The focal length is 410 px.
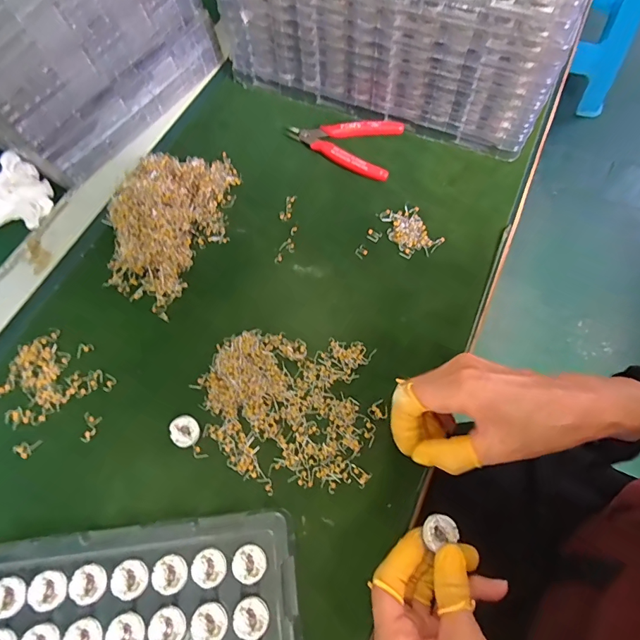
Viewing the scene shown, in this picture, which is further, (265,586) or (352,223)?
(352,223)

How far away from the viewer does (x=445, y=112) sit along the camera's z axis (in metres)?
0.423

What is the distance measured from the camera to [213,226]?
1.365 feet

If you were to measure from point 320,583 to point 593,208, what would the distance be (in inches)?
51.83

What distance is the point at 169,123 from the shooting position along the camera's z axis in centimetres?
49.7

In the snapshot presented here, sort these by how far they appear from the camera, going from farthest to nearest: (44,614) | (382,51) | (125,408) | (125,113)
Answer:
(125,113) → (382,51) → (125,408) → (44,614)

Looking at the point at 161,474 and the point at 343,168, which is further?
the point at 343,168

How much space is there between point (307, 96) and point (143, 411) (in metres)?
0.387

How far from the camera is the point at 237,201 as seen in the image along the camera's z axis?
43.1 centimetres

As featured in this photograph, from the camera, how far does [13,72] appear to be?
34.8cm

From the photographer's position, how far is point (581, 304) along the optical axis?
1.155m

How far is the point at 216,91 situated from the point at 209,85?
0.043 feet

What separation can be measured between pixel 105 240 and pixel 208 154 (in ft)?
0.495

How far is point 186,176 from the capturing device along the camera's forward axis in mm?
422

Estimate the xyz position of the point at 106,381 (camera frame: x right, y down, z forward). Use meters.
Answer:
(-0.184, 0.053, 0.356)

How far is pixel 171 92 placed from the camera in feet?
1.590

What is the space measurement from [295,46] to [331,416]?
1.257 feet

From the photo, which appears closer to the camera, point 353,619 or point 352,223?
point 353,619

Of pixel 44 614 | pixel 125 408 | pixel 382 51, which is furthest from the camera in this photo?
pixel 382 51

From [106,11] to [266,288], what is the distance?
300 millimetres

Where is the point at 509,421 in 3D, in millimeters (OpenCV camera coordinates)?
(118, 63, 254)

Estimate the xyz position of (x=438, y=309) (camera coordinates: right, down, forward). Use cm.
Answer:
(10.7, -1.0, 36.8)

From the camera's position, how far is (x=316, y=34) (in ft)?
1.356
